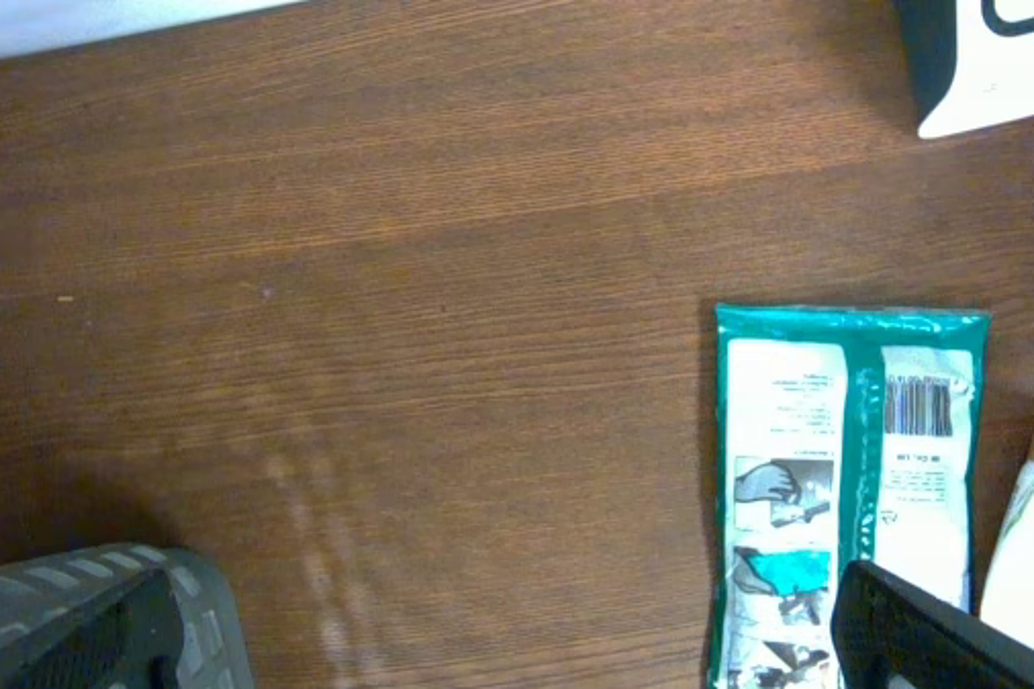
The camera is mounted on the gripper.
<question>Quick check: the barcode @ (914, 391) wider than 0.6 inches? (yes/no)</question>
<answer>Yes</answer>
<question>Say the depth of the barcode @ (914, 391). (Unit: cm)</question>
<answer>34.4</answer>
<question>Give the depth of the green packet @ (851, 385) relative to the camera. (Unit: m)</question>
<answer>0.346</answer>
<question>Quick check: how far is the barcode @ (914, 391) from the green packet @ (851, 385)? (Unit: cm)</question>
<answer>3.3</answer>
